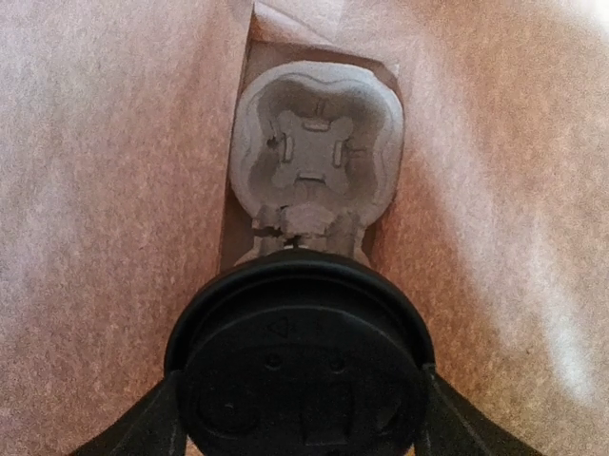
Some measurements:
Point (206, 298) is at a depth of 0.086 meters.
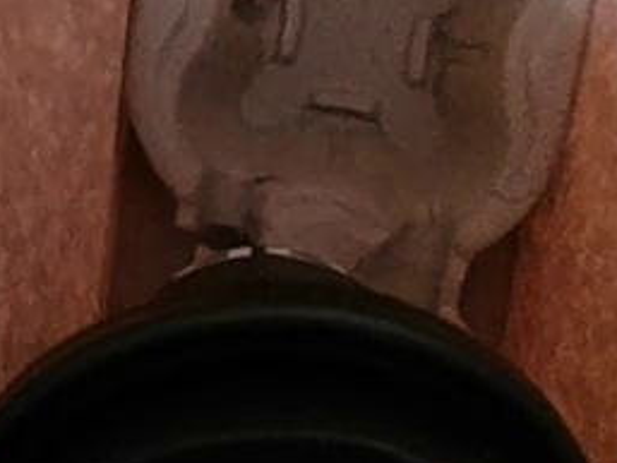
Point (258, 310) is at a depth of 0.084 meters.
